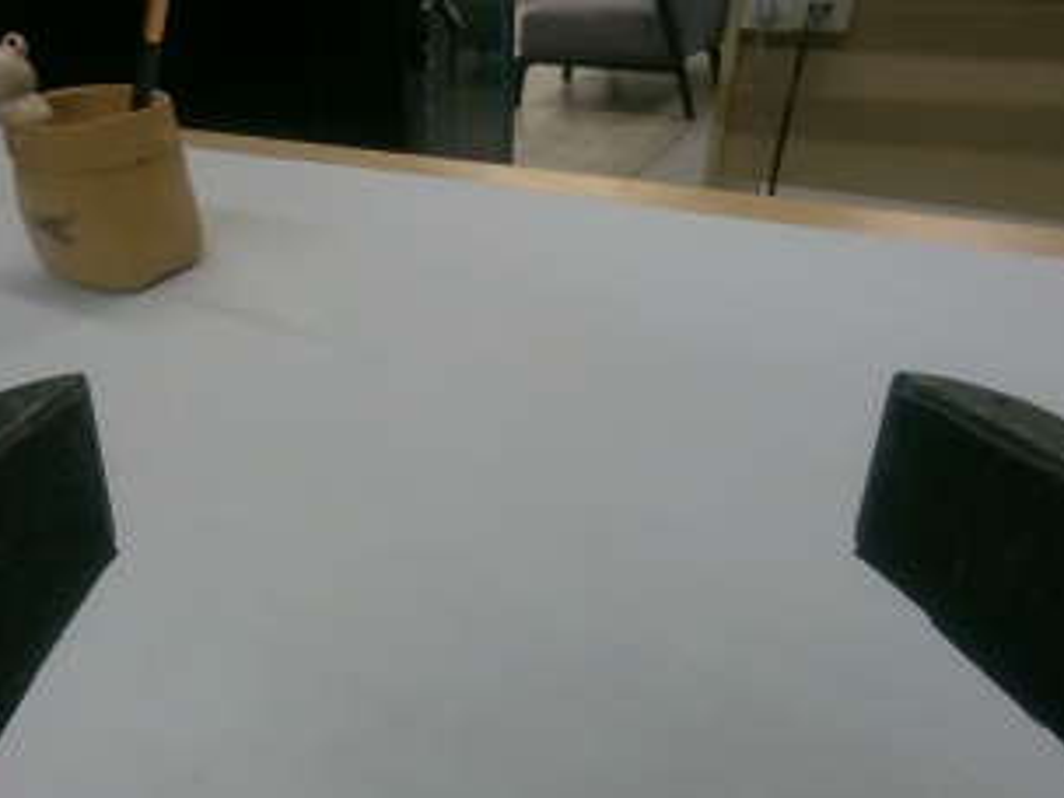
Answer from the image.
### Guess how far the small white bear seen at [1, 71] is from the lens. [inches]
12.6

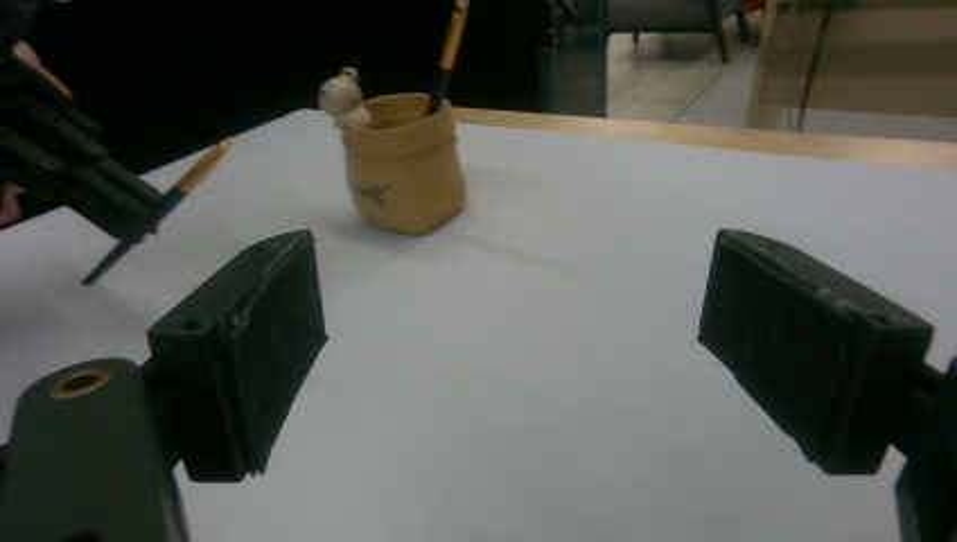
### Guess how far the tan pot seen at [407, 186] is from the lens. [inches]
12.5

